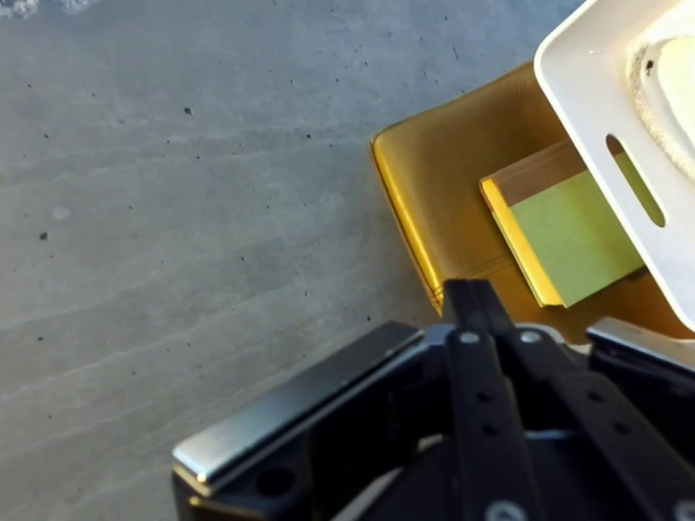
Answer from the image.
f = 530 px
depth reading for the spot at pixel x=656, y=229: 46 centimetres.
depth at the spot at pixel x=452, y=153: 54 centimetres.
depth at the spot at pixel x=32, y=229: 50 centimetres.
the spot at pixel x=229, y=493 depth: 8 centimetres.
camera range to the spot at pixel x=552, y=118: 58 centimetres.
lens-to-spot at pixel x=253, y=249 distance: 60 centimetres.
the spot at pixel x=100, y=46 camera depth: 57 centimetres.
